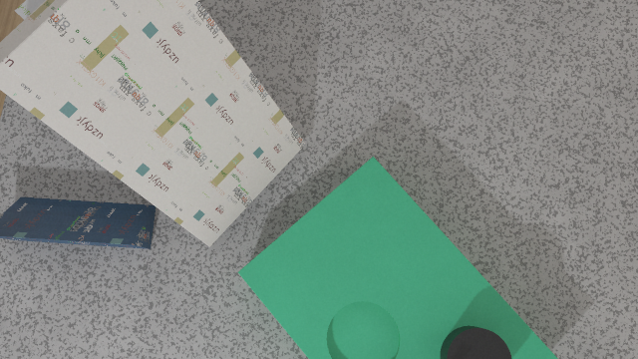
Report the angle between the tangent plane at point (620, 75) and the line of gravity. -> 90 deg
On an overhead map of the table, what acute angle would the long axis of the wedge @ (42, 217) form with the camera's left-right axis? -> 4 deg
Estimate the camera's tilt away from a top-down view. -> 12 deg
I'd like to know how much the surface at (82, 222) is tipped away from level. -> 51 deg
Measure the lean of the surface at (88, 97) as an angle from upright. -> 31 deg
